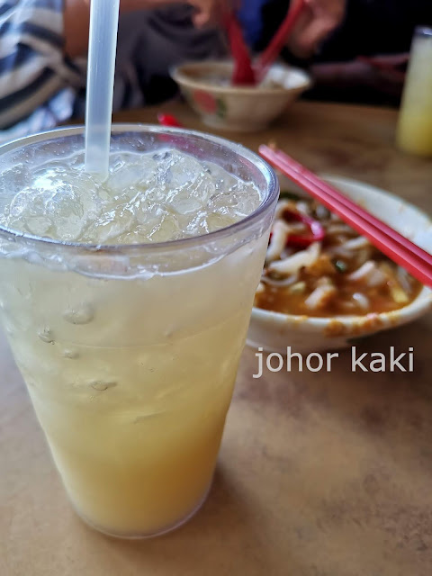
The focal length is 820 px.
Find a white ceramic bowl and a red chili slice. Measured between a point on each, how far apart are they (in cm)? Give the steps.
White ceramic bowl: at (238, 99), depth ≈ 90.5 cm
Red chili slice: at (308, 236), depth ≈ 69.2 cm
Gap across the image ≈ 17.2 cm
Depth gap = 90.5 - 69.2 = 21.3 cm
Distance = sqrt(gap across the image^2 + depth gap^2) = sqrt(17.2^2 + 21.3^2) = 27.4 cm
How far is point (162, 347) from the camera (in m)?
0.42
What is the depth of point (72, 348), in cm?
41.7
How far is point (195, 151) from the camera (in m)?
0.49
